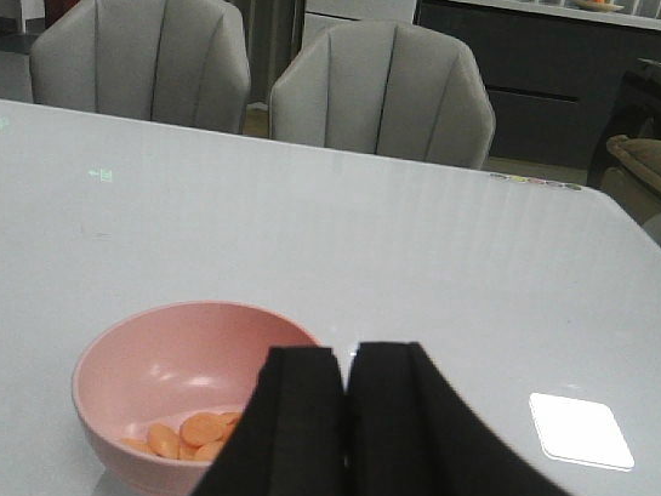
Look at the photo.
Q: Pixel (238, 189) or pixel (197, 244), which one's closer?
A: Pretty sure it's pixel (197, 244).
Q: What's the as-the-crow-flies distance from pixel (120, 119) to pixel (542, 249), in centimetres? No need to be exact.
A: 64 cm
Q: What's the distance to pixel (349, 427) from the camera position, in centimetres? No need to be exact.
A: 10 cm.
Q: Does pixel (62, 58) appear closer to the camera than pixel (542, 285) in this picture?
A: no
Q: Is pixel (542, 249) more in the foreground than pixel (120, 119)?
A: yes
